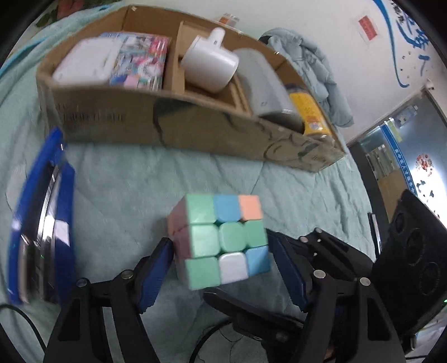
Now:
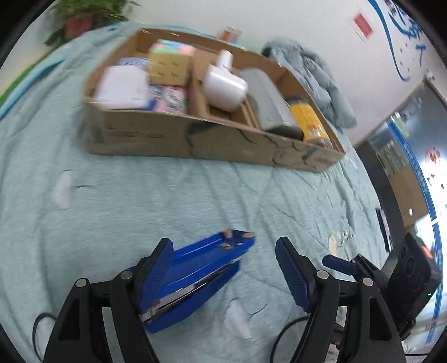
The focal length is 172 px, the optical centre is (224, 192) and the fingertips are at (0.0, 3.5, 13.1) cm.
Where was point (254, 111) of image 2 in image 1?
[246, 94]
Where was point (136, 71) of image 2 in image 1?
[110, 44]
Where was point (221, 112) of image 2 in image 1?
[203, 92]
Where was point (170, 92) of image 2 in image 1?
[145, 68]
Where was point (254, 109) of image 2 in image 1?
[245, 92]
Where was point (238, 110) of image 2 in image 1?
[225, 90]
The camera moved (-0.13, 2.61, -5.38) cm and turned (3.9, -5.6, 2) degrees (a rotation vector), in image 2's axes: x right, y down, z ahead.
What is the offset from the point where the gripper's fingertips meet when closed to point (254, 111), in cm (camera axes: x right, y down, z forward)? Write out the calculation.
Same point in image 1: (246, 94)
Lens distortion: too large to triangulate
Estimated depth ≈ 24.5 cm
Right of the camera ≈ 4.8 cm
Down from the camera ≈ -12.6 cm
Offset = (right, down, depth) - fingertips = (4.8, -12.6, 24.5) - (0.0, 3.5, 13.1) = (4.8, -16.1, 11.4) cm
If I closed now, would that point be between the fingertips? no
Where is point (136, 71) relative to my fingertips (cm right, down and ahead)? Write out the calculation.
Same point in image 1: (110, 44)
Lens distortion: too large to triangulate
Estimated depth ≈ 18.3 cm
Right of the camera ≈ -13.0 cm
Down from the camera ≈ -18.1 cm
Offset = (right, down, depth) - fingertips = (-13.0, -18.1, 18.3) - (0.0, 3.5, 13.1) = (-13.0, -21.6, 5.2) cm
If I closed now, would that point be between the fingertips? no
